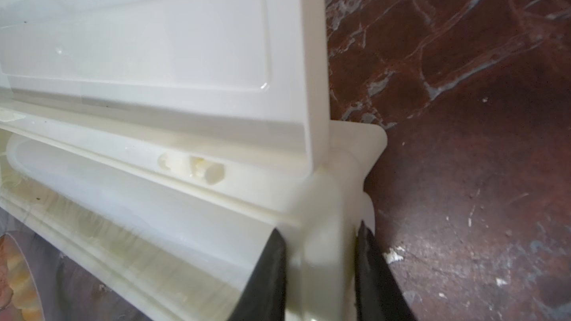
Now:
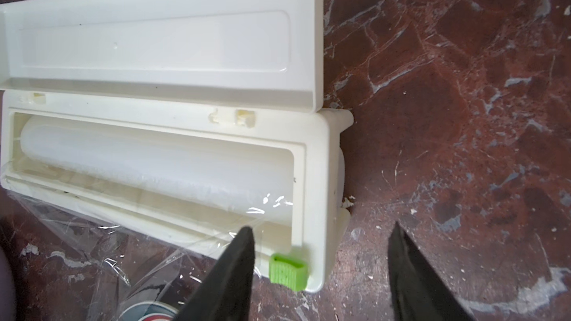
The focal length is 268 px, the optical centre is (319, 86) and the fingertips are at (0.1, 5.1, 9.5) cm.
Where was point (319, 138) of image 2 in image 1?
[325, 211]
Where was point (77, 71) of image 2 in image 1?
[37, 81]
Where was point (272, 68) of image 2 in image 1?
[246, 85]
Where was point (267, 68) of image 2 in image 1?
[239, 85]
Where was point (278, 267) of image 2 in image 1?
out of view
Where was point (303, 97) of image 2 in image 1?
[292, 135]
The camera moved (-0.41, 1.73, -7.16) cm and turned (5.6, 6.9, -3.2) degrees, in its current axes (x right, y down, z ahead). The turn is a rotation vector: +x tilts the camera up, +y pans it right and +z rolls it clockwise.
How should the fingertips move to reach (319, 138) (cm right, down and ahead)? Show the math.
Match in image 1: (325, 211)
Lens distortion: small
With the camera's turn undone = (325, 211) rotated by (-5.6, -6.9, 3.2) degrees = (284, 245)
Parallax in y = 245 - 138 = 107 px
Pixels from centre = 245 - 86 = 159 px
Depth = (focal length * move down - pixels from centre * move ahead) / parallax = (268 * 1.73 - 159 * (-7.16)) / 107 = (463.64 - (-1138.44)) / 107 = 1602.08 / 107 = 15.0 cm
Right of the camera = (x - centre x) * depth / focal length = (319 - 319) * 15.0 / 268 = 0.0 cm
Down from the camera = (y - centre y) * depth / focal length = (138 - 86) * 15.0 / 268 = 2.9 cm
From the fingertips = (right, down, depth) - fingertips = (0.0, 2.9, 15.0) - (0.1, 5.1, 9.5) = (-0.1, -2.2, 5.5) cm
Is that point where the fingertips would close? no
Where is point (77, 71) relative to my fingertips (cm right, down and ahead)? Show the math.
Match in image 1: (37, 81)
Lens distortion: small
With the camera's turn undone = (37, 81) rotated by (-5.6, -6.9, 3.2) degrees = (-41, 89)
Parallax in x = -41 - 77 = -118 px
Pixels from centre = -41 - 319 = -360 px
Depth = (focal length * move right - pixels from centre * move ahead) / parallax = (268 * (-0.41) - (-360) * (-7.16)) / (-118) = (-109.88 - 2577.6) / (-118) = -2687.48 / (-118) = 22.8 cm
Right of the camera = (x - centre x) * depth / focal length = (77 - 319) * 22.8 / 268 = -20.6 cm
Down from the camera = (y - centre y) * depth / focal length = (71 - 86) * 22.8 / 268 = -1.3 cm
From the fingertips = (right, down, depth) - fingertips = (-20.6, -1.3, 22.8) - (0.1, 5.1, 9.5) = (-20.7, -6.4, 13.3) cm
Is that point where the fingertips would close? no
